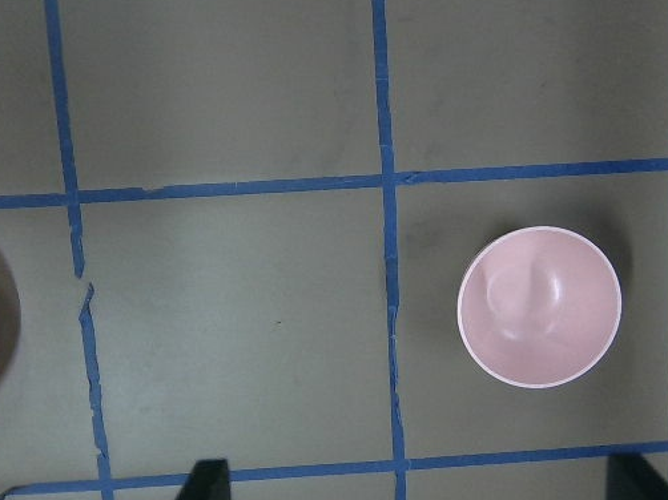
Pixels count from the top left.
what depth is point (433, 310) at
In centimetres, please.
49.0 cm
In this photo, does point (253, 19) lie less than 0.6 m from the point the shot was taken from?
yes
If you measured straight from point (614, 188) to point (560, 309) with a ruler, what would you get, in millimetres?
104 mm
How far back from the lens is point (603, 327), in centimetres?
44.2 cm
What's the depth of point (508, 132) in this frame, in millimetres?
468 mm
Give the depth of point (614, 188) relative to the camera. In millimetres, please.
473 mm
